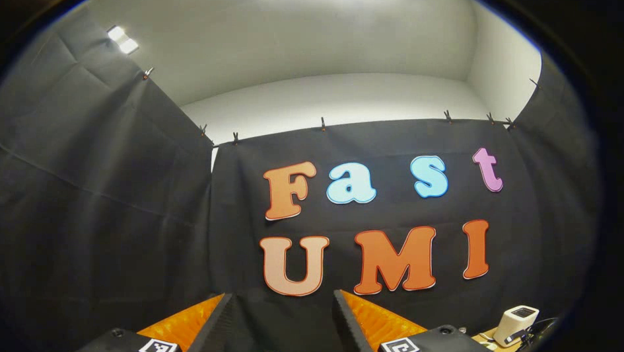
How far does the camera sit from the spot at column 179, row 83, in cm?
217.7 centimeters
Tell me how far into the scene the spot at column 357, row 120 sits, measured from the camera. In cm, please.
112.8 centimeters
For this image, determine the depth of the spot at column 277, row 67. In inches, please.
89.9 inches
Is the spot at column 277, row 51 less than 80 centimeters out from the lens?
no
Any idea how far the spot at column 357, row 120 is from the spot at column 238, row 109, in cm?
172.2 centimeters
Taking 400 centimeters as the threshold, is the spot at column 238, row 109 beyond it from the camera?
no
